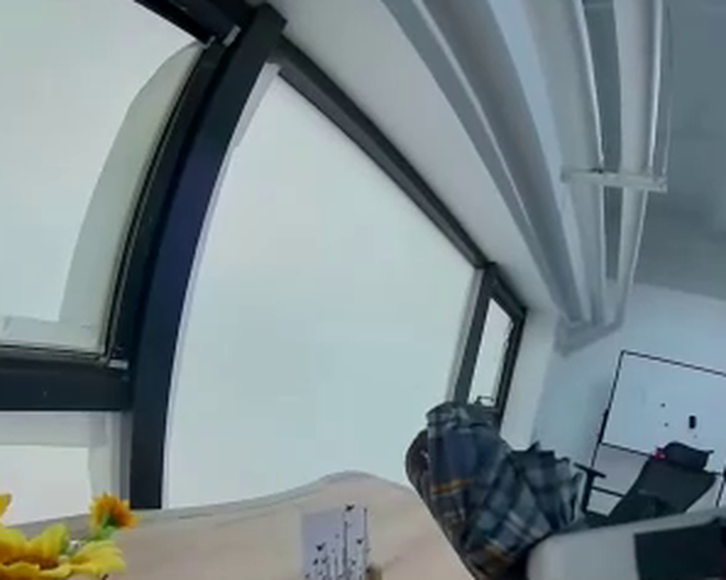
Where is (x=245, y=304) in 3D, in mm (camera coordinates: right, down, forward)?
(-313, 30, 1017)

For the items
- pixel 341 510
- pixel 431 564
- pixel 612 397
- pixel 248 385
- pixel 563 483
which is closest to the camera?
pixel 563 483

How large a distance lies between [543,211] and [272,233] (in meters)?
1.388

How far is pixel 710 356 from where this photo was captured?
2321mm

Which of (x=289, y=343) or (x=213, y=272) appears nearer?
(x=213, y=272)

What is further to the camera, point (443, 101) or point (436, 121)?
point (436, 121)

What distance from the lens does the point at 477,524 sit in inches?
5.06

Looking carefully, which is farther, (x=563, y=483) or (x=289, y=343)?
(x=289, y=343)

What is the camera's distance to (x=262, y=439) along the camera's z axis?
103.7cm

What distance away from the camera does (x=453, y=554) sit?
0.463 m

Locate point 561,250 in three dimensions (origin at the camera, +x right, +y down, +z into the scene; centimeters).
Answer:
(116.4, -29.6, 209.6)

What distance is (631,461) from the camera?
7.669 ft

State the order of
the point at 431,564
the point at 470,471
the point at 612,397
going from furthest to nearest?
the point at 612,397 > the point at 431,564 > the point at 470,471

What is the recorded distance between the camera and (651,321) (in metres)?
2.737

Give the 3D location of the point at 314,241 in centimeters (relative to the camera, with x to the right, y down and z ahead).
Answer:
(-14.9, -15.1, 119.4)

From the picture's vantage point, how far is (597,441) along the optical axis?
2.557m

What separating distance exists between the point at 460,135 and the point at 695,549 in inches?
49.37

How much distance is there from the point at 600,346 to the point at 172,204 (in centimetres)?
337.7

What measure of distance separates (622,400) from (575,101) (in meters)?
2.576

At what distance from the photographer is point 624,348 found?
9.167ft

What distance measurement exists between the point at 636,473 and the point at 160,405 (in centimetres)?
335.9

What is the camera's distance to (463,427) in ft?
0.584

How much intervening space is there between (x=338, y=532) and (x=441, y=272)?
159.3 centimetres
